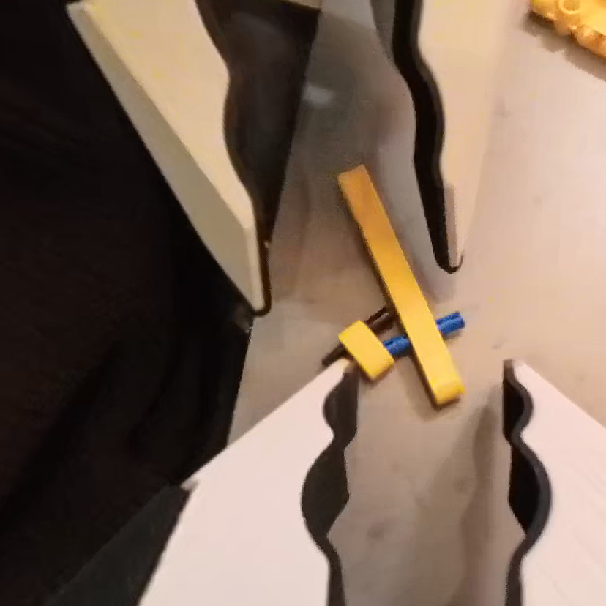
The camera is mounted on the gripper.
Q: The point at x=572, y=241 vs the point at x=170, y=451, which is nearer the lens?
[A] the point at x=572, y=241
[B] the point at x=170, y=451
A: [A] the point at x=572, y=241
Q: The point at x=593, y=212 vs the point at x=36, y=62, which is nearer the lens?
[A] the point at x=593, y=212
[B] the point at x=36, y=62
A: [A] the point at x=593, y=212
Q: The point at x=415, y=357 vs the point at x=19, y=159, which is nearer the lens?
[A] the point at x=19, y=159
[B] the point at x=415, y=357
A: [B] the point at x=415, y=357
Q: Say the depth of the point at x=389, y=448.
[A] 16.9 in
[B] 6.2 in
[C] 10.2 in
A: [B] 6.2 in
